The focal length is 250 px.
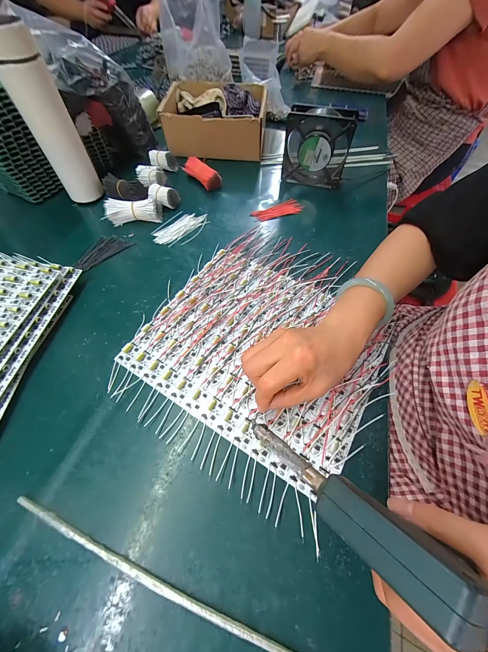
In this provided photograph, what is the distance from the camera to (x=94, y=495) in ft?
0.787

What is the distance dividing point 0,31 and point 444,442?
0.673 meters

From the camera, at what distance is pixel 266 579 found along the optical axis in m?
0.212

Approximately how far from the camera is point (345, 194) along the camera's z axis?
0.506m

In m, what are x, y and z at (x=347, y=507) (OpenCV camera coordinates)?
(0.064, 0.112, 0.153)

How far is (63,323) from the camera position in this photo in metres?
0.346

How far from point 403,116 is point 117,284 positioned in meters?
1.049

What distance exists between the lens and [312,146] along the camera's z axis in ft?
1.502

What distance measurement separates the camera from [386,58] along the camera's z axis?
2.075 feet

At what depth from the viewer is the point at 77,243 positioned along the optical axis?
1.569 feet

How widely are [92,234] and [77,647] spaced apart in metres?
0.538

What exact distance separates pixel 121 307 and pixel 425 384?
1.355 feet

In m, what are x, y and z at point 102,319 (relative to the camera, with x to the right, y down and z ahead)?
(-0.199, -0.008, 0.351)

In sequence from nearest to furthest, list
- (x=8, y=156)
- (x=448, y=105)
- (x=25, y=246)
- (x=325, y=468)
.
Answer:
(x=325, y=468)
(x=8, y=156)
(x=25, y=246)
(x=448, y=105)

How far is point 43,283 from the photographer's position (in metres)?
0.330

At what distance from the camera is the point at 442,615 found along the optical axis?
0.112 m

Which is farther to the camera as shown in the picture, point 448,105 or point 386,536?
point 448,105

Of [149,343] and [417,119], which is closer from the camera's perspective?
[149,343]

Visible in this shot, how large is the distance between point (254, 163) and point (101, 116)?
1.011ft

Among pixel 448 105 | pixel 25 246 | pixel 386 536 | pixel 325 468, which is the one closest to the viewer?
pixel 386 536

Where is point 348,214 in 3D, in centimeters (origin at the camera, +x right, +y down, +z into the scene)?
(20.0, -21.4, 47.7)

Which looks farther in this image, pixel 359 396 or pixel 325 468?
pixel 359 396

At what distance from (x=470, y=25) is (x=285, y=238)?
30.62 inches
